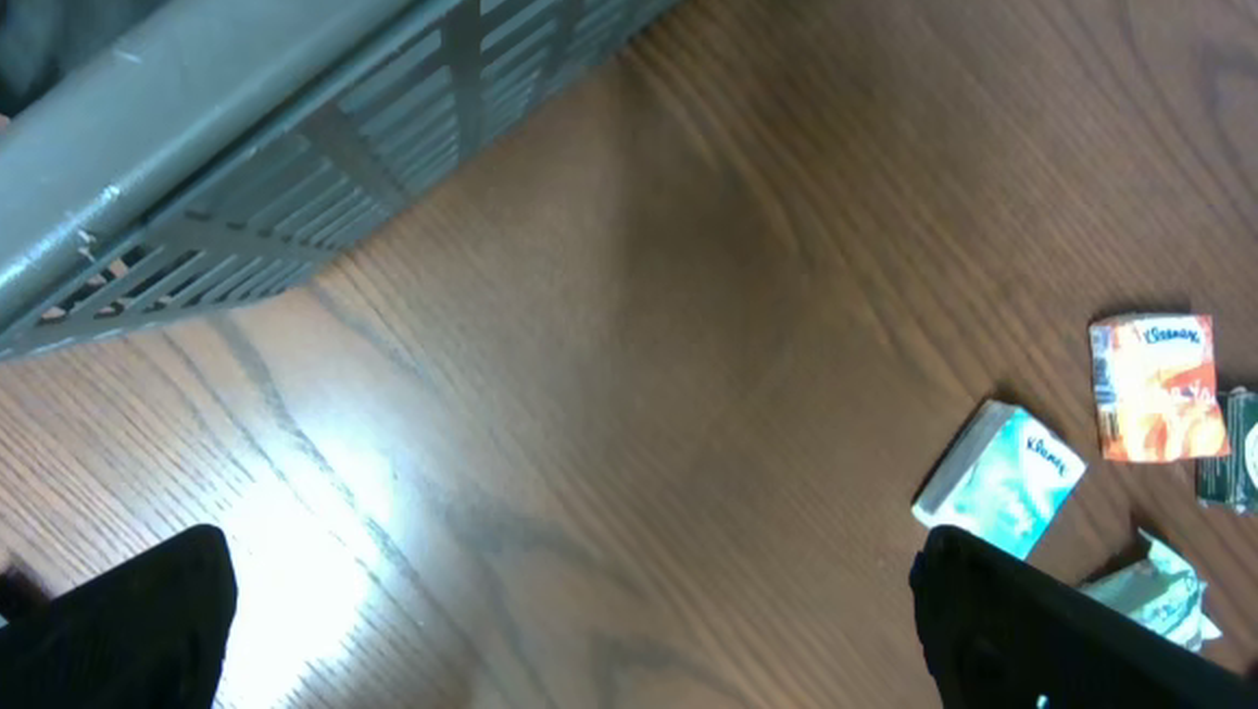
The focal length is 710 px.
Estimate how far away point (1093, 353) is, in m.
0.380
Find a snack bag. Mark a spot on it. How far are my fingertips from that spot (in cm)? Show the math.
Where the fingertips would meet: at (561, 569), depth ≈ 9.5 cm
Snack bag: at (1154, 349), depth ≈ 35.3 cm
Forward = object depth − fingertip depth = 35.3 − 9.5 = 25.8 cm
Right of the fingertips ≈ 29.8 cm
Down from the fingertips ≈ -1.9 cm
Total distance = √(forward² + right² + down²) = √(25.8² + 29.8² + (-1.9)²) = 39.5 cm
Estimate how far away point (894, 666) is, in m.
0.370
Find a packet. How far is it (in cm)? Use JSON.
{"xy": [1154, 590], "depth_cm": 35.6}
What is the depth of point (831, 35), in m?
0.373
